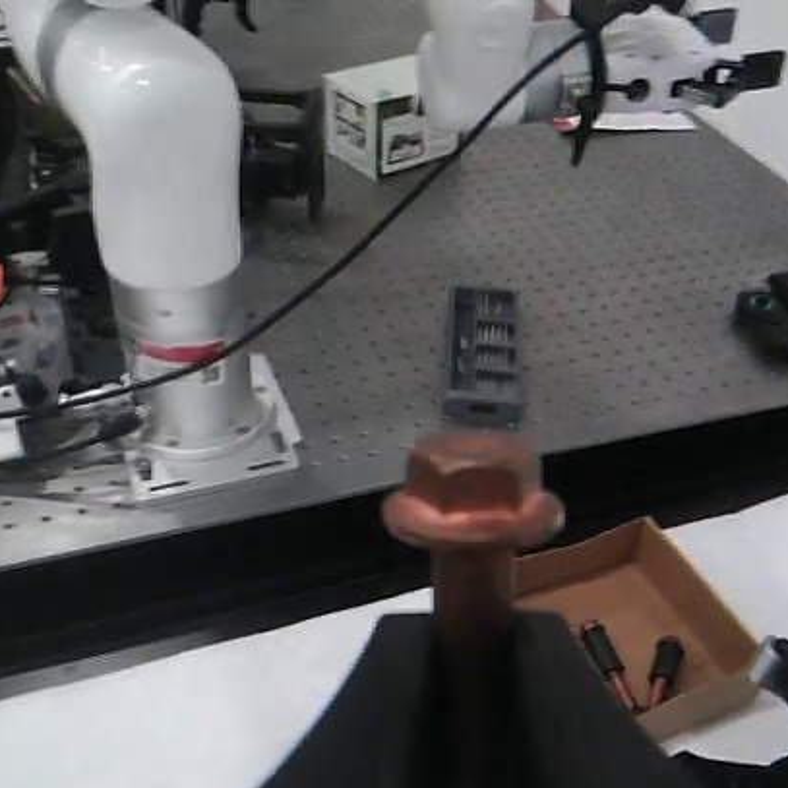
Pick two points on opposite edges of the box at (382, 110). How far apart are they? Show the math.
Real size ≈ 12.4 cm
Edges: (367, 64), (401, 169)
Size in the image = sqrt((401 - 367)^2 + (169 - 64)^2) = 110 px
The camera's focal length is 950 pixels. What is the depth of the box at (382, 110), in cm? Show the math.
Depth = focal length * real size / size in the image = 950 * 12.4 / 110 = 107.1 cm
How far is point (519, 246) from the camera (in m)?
1.019
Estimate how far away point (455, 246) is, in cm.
100.8
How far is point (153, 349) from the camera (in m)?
0.676
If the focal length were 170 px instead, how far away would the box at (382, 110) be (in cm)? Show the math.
Depth = focal length * real size / size in the image = 170 * 12.4 / 110 = 19.2 cm
